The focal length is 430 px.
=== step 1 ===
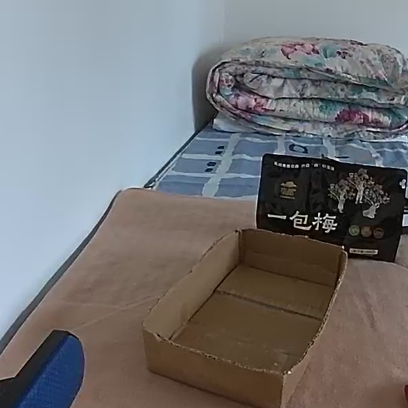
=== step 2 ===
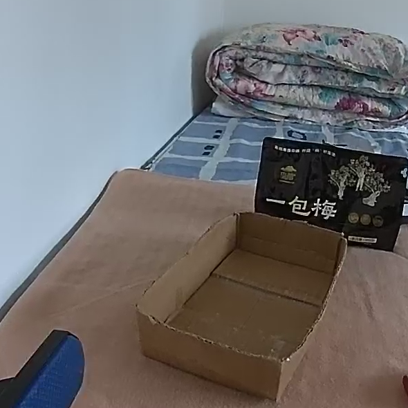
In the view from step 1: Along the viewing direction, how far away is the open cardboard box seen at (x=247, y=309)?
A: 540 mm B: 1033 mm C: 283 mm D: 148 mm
A
